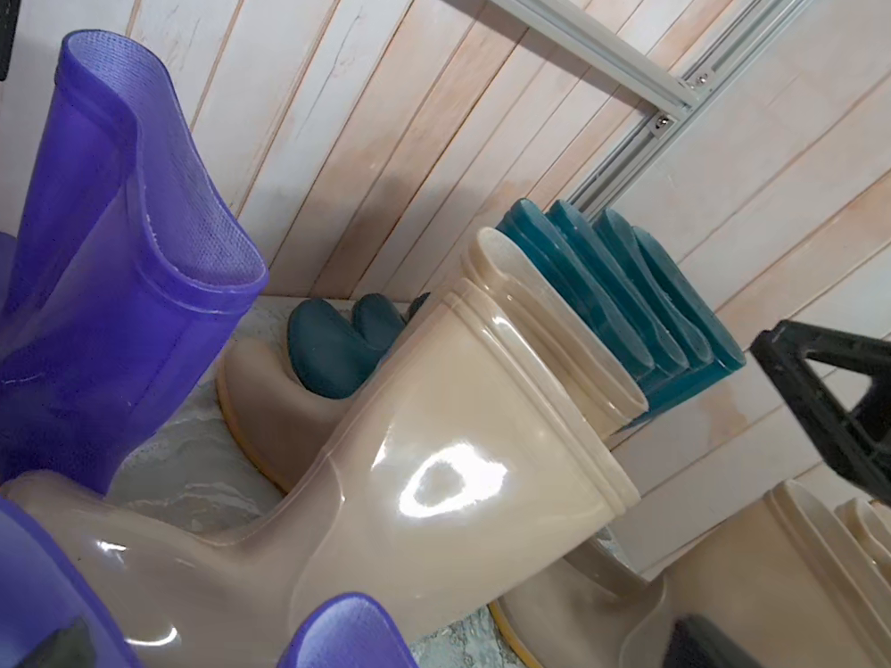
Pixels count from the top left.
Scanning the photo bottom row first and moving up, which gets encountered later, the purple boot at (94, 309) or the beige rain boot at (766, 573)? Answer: the purple boot
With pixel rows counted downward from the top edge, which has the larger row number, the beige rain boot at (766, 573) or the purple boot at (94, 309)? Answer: the beige rain boot
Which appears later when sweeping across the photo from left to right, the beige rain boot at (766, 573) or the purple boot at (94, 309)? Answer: the beige rain boot
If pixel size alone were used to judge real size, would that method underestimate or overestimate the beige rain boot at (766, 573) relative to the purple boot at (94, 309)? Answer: underestimate
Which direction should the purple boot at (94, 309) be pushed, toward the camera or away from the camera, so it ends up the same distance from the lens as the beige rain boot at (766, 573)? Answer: away from the camera
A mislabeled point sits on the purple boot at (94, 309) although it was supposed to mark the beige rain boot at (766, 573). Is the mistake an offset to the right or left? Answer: left
